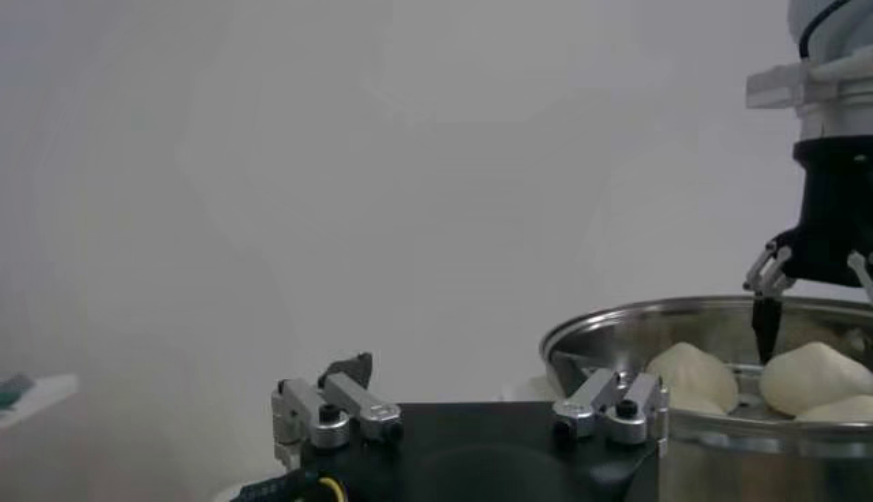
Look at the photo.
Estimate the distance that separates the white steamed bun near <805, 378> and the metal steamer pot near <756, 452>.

Approx. 18.1 cm.

